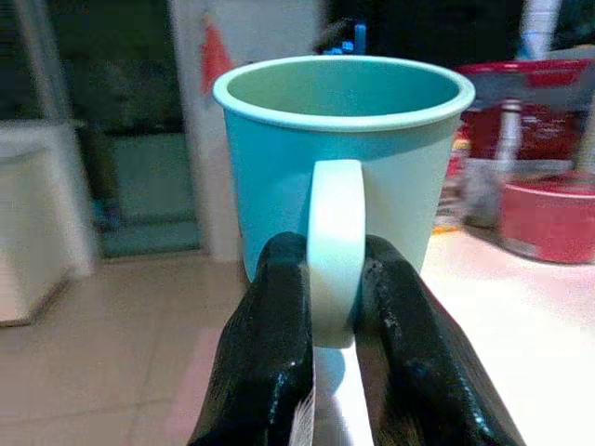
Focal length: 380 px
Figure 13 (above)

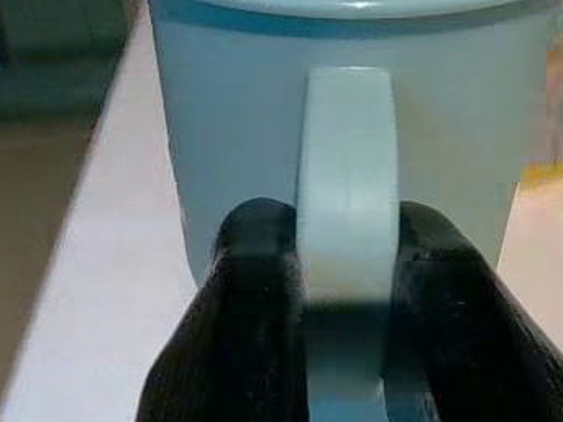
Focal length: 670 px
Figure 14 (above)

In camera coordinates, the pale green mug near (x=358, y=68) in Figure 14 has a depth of 97 millimeters.
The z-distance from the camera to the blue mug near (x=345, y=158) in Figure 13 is 97 millimeters.
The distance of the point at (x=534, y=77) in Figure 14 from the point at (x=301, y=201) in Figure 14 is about 62 millimeters.
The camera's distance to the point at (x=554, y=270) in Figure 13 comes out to 395 millimeters.
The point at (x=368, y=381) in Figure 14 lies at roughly 89 millimeters from the camera.
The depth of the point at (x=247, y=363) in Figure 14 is 63 millimeters.
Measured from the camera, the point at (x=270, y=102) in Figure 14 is 107 millimeters away.
